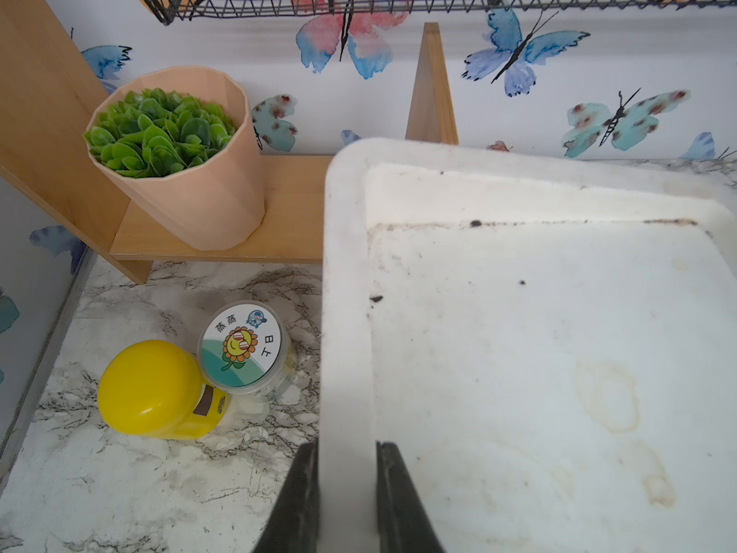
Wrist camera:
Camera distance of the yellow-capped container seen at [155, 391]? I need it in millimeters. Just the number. 231
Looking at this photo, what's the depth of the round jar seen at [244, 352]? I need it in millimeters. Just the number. 275
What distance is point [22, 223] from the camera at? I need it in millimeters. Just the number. 367
